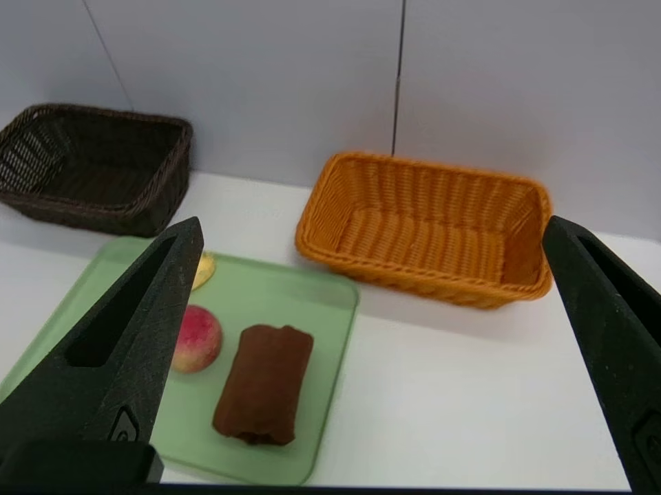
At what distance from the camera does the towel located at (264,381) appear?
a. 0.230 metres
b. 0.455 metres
b
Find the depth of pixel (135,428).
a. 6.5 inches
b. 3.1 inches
b
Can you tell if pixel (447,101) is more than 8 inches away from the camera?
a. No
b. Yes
b
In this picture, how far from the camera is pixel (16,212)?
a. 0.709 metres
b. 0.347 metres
a
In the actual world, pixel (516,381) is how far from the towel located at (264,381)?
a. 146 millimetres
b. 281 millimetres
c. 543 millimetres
b
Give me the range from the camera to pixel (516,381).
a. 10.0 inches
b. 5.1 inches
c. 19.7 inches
c
